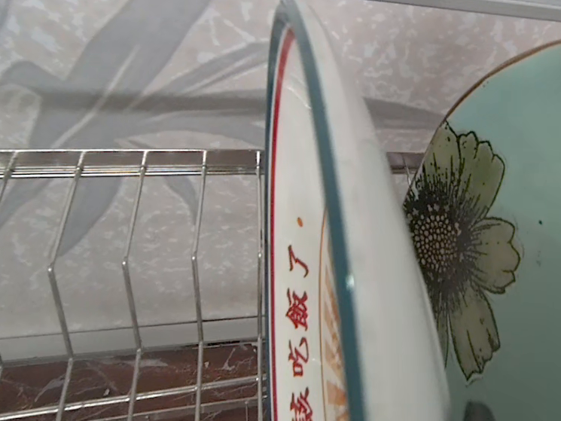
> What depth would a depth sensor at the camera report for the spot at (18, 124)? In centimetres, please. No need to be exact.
40 cm
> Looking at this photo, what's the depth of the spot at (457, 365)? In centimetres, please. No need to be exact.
20 cm
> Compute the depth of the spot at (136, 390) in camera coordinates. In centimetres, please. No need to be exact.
53 cm
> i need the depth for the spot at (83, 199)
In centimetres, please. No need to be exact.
46 cm
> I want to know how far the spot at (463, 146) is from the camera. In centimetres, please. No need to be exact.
19 cm
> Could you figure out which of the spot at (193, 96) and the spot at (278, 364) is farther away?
the spot at (193, 96)
